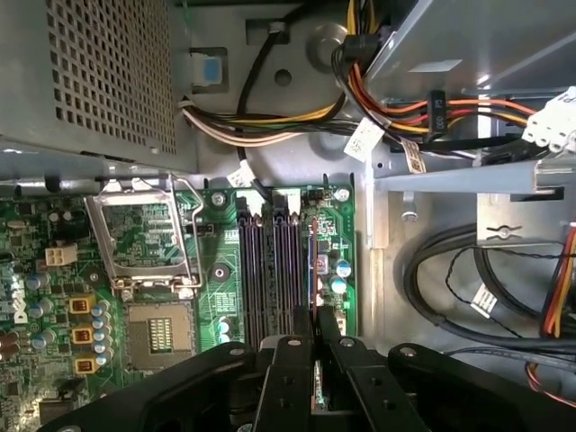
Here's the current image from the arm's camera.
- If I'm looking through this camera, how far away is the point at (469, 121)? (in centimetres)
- From where the picture was taken, the point at (469, 121) is about 20.8cm away.
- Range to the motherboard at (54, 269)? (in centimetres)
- The camera's distance to the motherboard at (54, 269) comes out to 20.8cm.
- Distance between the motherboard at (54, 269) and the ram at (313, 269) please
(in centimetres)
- Measured in 3D, the distance from the motherboard at (54, 269) to the ram at (313, 269) is 15.3cm.
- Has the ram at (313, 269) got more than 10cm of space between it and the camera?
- yes
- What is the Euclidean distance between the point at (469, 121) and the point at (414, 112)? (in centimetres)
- The Euclidean distance from the point at (469, 121) to the point at (414, 112) measures 4.9cm.
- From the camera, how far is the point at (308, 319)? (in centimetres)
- Judging by eye, the point at (308, 319) is 15.0cm from the camera.
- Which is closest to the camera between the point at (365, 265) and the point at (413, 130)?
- The nearer to the camera, of the point at (365, 265) and the point at (413, 130), is the point at (413, 130).
